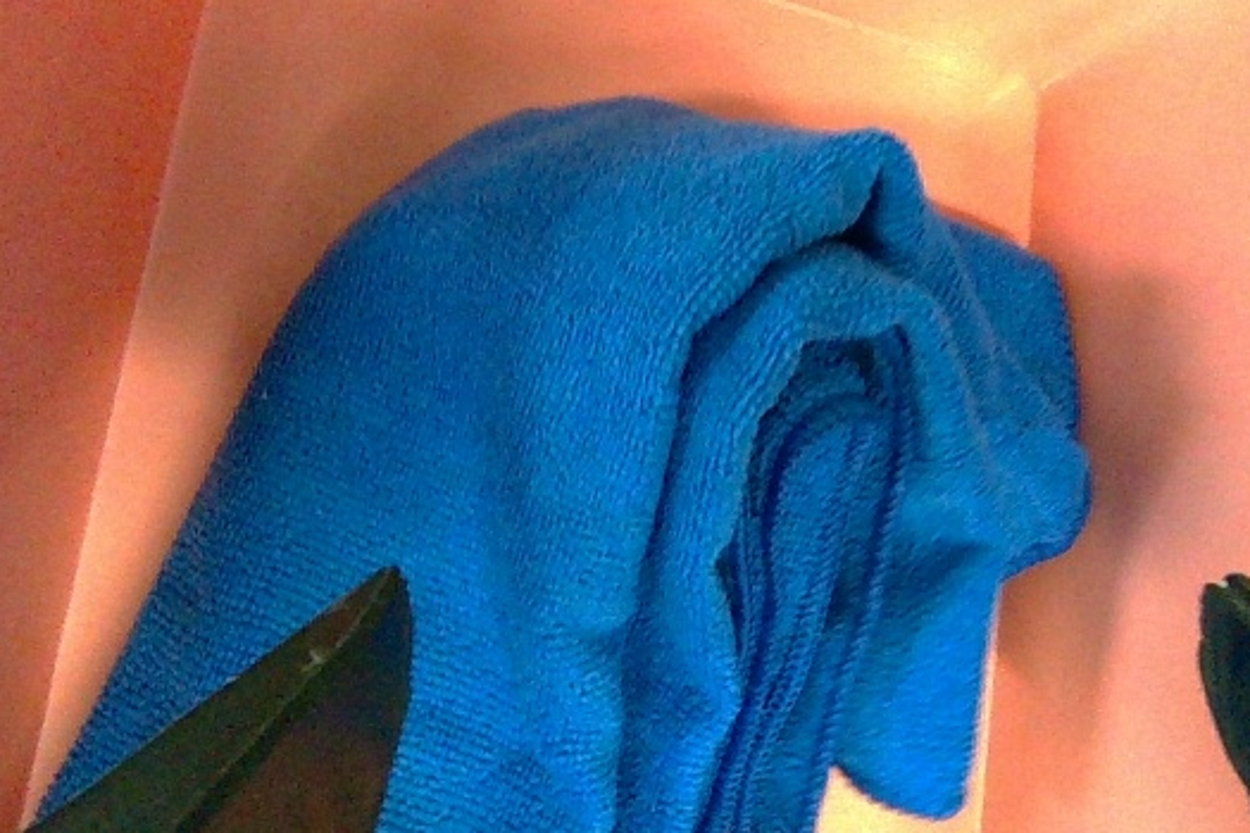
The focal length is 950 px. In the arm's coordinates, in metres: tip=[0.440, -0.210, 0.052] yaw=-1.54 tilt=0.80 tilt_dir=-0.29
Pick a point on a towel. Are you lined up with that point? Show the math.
Towel: pixel (665, 517)
Spot straight below the gripper: (628, 598)
Error right in the picture: about 0.005 m
Error up in the picture: about 0.014 m
Picture right, in the arm's axes = (cos(yaw), sin(yaw)) = (cos(-1.54), sin(-1.54)) = (0.031, -1.000)
Picture up, in the arm's axes = (-sin(yaw), cos(yaw)) = (1.000, 0.031)
Move = error right * picture right + error up * picture up = 0.005 * (0.031, -1.000) + 0.014 * (1.000, 0.031) = (0.014, -0.005) m
Goal = tip + move = (0.440, -0.210) + (0.014, -0.005) = (0.454, -0.215) m
Distance to move = sqrt(0.014^2 + (-0.005)^2) = 0.015 m
Lined up (within 0.02 m)? 0.015 < 0.02, so yes
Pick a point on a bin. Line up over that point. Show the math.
Bin: pixel (1189, 377)
Spot straight below the gripper: (628, 598)
Error right in the picture: about 0.120 m
Error up in the picture: about 0.049 m
Picture right, in the arm's axes = (cos(yaw), sin(yaw)) = (cos(-1.54), sin(-1.54)) = (0.031, -1.000)
Picture up, in the arm's axes = (-sin(yaw), cos(yaw)) = (1.000, 0.031)
Move = error right * picture right + error up * picture up = 0.120 * (0.031, -1.000) + 0.049 * (1.000, 0.031) = (0.053, -0.118) m
Goal = tip + move = (0.440, -0.210) + (0.053, -0.118) = (0.493, -0.328) m
Distance to move = sqrt(0.053^2 + (-0.118)^2) = 0.129 m
Lined up already (within 0.02 m)? 0.129 >= 0.02, so no
